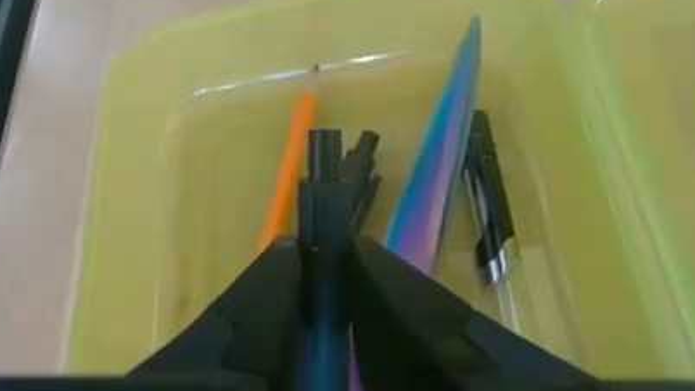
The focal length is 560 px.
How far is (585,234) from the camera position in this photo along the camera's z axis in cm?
16.8

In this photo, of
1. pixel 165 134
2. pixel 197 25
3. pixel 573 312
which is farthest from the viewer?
pixel 165 134

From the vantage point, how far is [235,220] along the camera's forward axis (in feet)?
0.612

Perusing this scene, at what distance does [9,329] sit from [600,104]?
214mm

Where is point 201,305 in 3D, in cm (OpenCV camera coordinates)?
(-4.7, 3.5, 17.6)

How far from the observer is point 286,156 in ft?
0.616

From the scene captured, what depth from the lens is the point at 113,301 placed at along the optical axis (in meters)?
0.182

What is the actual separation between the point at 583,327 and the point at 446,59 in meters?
0.097

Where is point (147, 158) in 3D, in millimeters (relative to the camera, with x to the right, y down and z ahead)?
(-75, -14, 201)

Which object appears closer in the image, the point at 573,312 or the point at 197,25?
the point at 573,312

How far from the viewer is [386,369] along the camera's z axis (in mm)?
85

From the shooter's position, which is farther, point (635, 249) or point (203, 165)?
point (203, 165)

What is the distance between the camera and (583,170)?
177 millimetres

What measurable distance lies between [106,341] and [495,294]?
0.399ft

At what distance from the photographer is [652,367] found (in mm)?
153

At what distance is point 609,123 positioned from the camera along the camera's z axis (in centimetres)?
18.3

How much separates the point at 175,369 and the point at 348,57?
163mm

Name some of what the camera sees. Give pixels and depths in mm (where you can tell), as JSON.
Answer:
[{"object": "dark pen", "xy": [325, 194], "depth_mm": 95}, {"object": "orange pencil", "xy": [286, 185]}, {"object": "blue-purple pen", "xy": [441, 149], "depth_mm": 170}, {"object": "black pen", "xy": [486, 218], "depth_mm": 168}]
